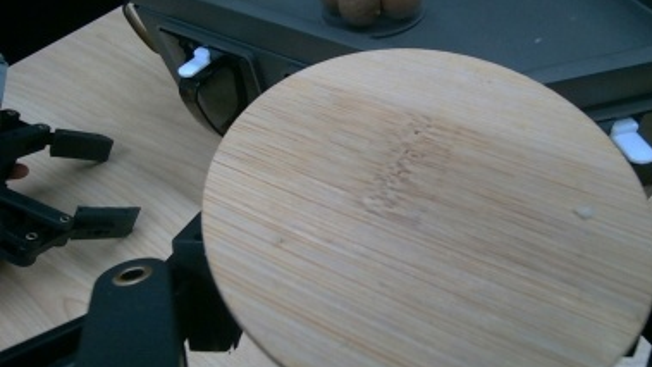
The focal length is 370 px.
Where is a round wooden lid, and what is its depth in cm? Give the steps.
Location: (429, 233)
Edges: (203, 211), (649, 211)
Size in pixels = 649 - 203 = 446 px
Real size ≈ 8.5 cm
Depth = focal length · real size / size in pixels = 370 · 8.5 / 446 = 7.1 cm
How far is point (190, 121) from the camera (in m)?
0.352
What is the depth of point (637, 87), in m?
0.161
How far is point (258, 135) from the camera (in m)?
0.083
